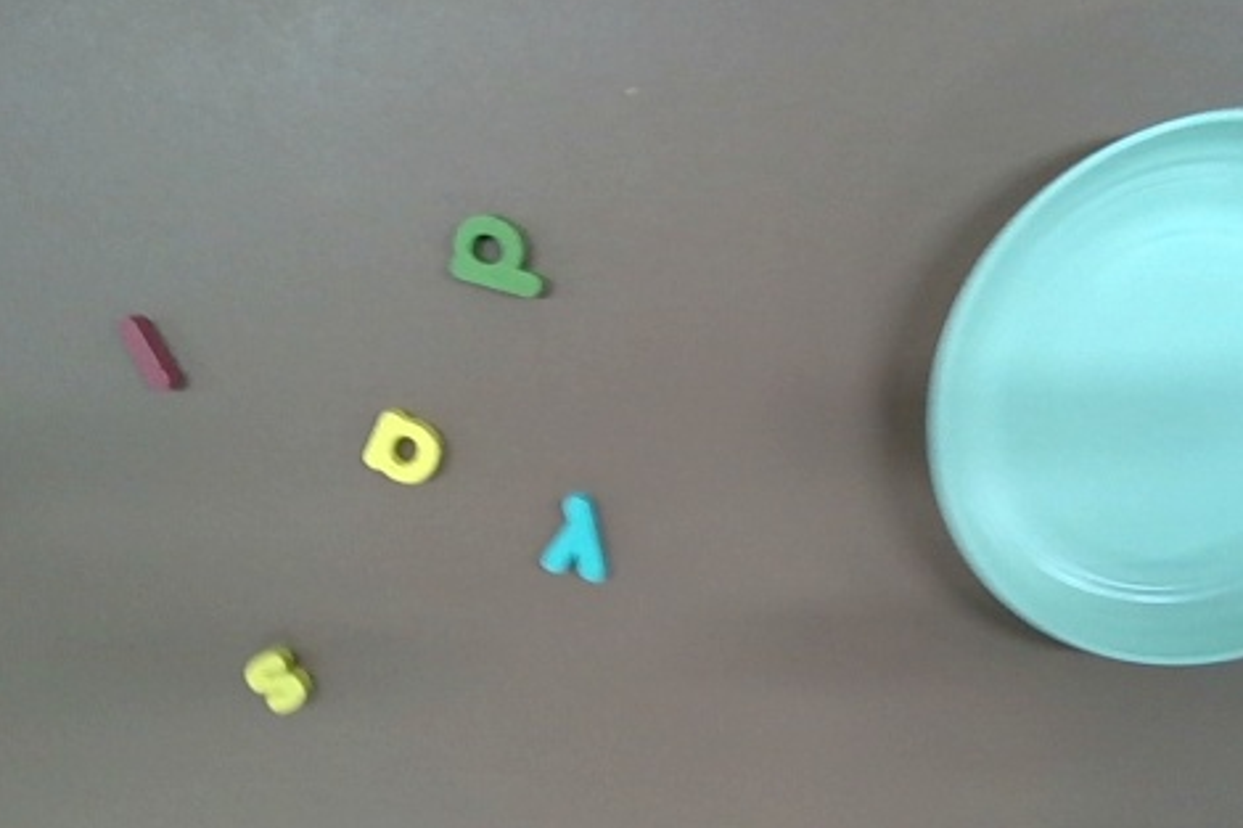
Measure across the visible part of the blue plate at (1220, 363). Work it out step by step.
Physical size: about 19.8 cm
Edges: (1215, 112), (1215, 660)
Size in pixels = 660 - 112 = 548 px
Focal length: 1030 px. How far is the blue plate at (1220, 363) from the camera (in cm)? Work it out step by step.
Depth = focal length * physical size / size in pixels = 1030 * 19.8 / 548 = 37.2 cm
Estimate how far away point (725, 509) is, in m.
0.40
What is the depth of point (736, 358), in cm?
38.2
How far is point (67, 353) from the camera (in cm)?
38.2
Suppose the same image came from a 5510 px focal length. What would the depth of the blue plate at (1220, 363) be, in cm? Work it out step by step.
Depth = focal length * physical size / size in pixels = 5510 * 19.8 / 548 = 199.1 cm
